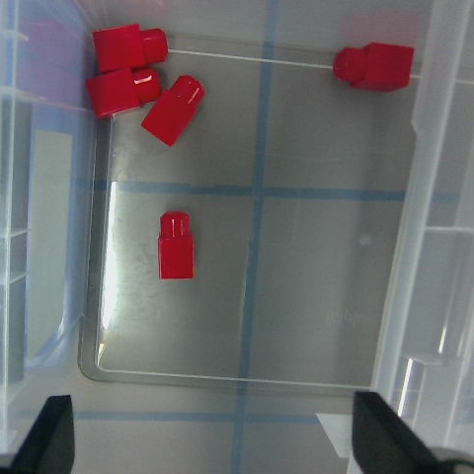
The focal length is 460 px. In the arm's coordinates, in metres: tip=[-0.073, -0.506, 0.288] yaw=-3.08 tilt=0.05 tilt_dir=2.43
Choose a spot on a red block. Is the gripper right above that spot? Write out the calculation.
Red block: pixel (379, 66)
Spot straight below the gripper: (180, 263)
Offset right in the picture ≈ 0.167 m
Offset up in the picture ≈ 0.162 m
Picture right, in the arm's axes = (cos(yaw), sin(yaw)) = (cos(-3.08), sin(-3.08)) = (-0.998, -0.062)
Picture up, in the arm's axes = (-sin(yaw), cos(yaw)) = (0.062, -0.998)
Move = offset right × picture right + offset up × picture up = 0.167 × (-0.998, -0.062) + 0.162 × (0.062, -0.998) = (-0.157, -0.172) m
Target = tip + move = (-0.073, -0.506) + (-0.157, -0.172) = (-0.230, -0.678) m
Length of the move = √((-0.157)² + (-0.172)²) = 0.233 m
Lined up (within 0.02 m)? 0.233 ≥ 0.02, so no
